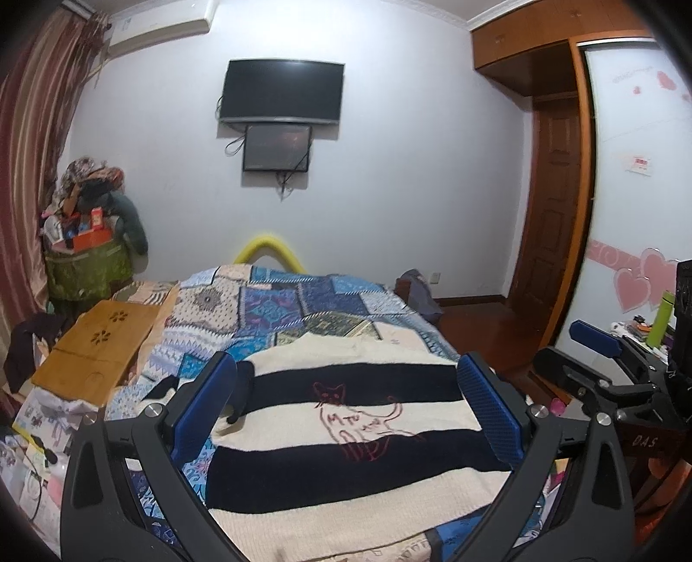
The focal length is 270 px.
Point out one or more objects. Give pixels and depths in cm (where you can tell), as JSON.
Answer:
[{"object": "blue patchwork quilt", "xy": [303, 303], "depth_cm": 84.5}, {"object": "door", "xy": [554, 208], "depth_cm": 161.2}, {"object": "green basket", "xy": [87, 260]}, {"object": "wooden lap table", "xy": [100, 346]}]

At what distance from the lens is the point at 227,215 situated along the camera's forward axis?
4.936 feet

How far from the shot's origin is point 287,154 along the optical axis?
1392 mm

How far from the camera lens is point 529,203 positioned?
1894mm

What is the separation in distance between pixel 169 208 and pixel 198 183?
0.837ft

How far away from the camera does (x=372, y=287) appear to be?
38.94 inches

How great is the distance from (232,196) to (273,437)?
59.26 inches

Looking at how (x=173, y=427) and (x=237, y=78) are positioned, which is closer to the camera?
(x=173, y=427)

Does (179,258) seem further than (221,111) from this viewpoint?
Yes

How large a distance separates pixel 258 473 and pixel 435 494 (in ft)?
0.652

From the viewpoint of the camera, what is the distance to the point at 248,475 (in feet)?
0.743

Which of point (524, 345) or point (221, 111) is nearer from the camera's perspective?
point (221, 111)

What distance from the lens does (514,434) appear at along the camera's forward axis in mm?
61

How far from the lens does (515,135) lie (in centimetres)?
176.8

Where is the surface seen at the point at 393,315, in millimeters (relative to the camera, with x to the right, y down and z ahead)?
(146, 115, 822)

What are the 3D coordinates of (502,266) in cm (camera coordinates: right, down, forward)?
(146.6, -11.7, 221.1)

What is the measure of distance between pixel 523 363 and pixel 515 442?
1802 millimetres

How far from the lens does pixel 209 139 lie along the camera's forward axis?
1.306m
